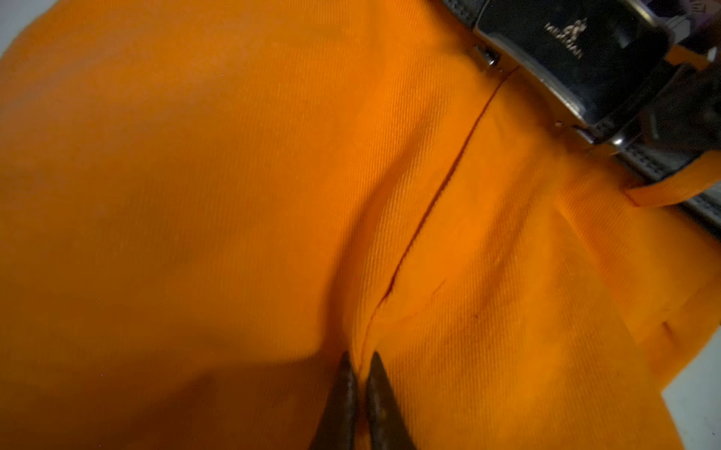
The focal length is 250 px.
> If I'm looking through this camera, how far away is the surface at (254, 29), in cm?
10
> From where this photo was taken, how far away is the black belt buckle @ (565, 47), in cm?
10
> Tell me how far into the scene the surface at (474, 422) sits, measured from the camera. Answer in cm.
9
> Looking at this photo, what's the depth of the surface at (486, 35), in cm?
10
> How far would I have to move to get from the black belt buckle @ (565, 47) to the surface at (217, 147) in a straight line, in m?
0.14
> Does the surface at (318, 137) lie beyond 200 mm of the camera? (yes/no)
no
